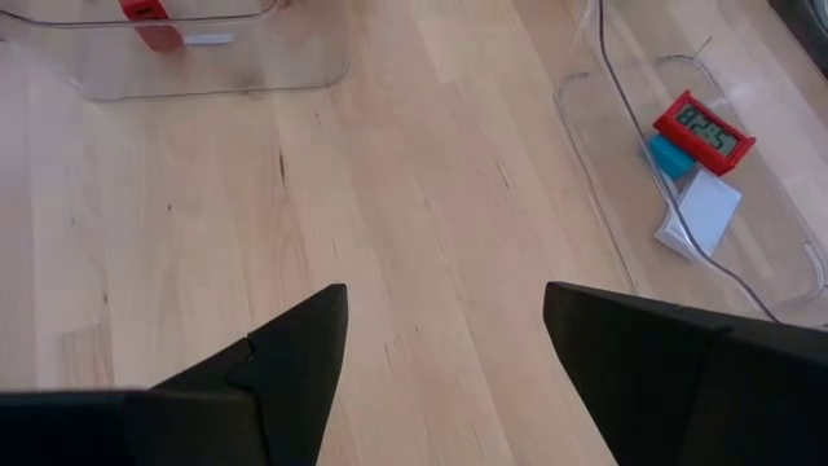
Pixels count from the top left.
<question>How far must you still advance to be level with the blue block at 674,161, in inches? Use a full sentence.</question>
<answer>The remaining forward travel before the fingers are even with the blue block at 674,161 is 9 inches.</answer>
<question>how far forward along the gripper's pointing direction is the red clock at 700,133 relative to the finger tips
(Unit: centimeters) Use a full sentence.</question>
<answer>The forward distance from the fingertips along the approach axis to the red clock at 700,133 is 22 centimeters.</answer>
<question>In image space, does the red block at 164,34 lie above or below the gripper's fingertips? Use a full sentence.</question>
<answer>The red block at 164,34 appears above the gripper's fingertips in the image.</answer>
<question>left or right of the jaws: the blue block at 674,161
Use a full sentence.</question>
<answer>Aligning the TCP with the blue block at 674,161 requires a shift to the right.</answer>
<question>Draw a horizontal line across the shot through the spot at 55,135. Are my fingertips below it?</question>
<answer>Yes.</answer>
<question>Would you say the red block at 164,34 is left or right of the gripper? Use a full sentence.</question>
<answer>Measured against the claw, the red block at 164,34 lies left.</answer>
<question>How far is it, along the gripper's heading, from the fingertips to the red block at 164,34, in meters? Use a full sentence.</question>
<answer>The forward offset of the red block at 164,34 from the gripper's fingertips along the tool axis is 0.30 meters.</answer>
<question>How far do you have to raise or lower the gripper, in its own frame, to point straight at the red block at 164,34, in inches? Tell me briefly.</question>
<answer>You'd move 4 inches up.</answer>
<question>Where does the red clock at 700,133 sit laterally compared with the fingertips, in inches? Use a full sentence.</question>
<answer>In the left-right direction, the red clock at 700,133 is displaced from the claw by 8 inches right.</answer>
